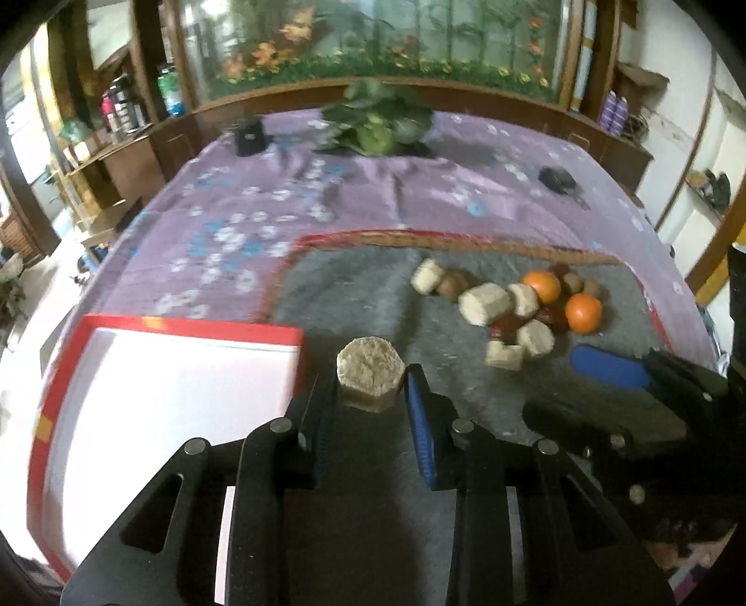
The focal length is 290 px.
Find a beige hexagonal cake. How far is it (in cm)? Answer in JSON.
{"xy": [370, 373], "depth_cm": 10.9}
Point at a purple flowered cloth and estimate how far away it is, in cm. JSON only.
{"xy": [261, 205], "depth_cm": 31.2}
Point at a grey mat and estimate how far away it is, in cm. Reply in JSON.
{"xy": [354, 298], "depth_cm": 21.8}
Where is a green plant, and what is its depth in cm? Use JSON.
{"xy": [380, 121], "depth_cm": 32.5}
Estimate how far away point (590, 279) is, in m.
0.205
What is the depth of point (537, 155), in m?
0.417
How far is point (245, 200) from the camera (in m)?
0.321
